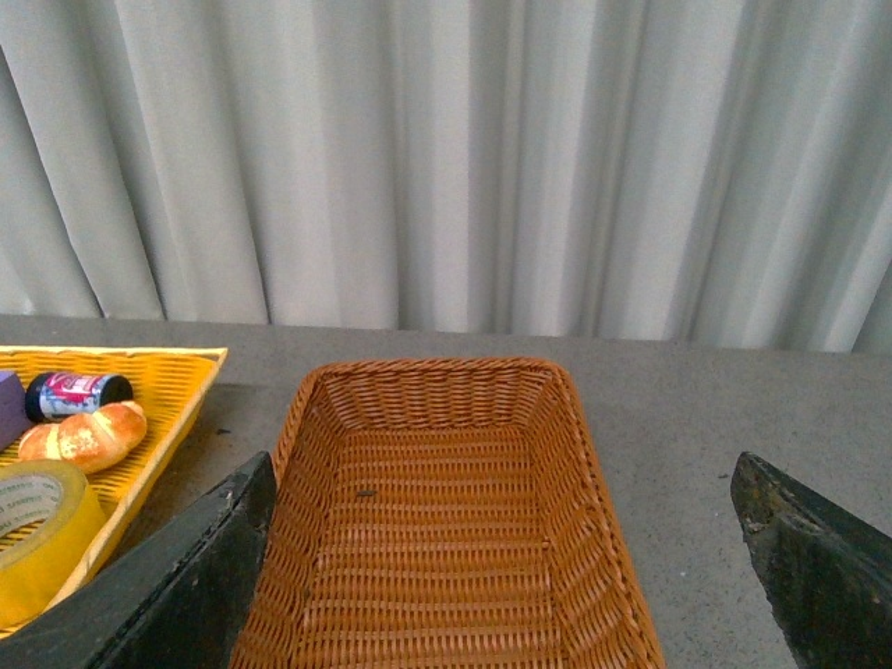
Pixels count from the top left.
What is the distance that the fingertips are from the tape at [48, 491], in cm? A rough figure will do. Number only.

43

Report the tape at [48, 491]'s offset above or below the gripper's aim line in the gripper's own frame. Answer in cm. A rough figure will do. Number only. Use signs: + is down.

22

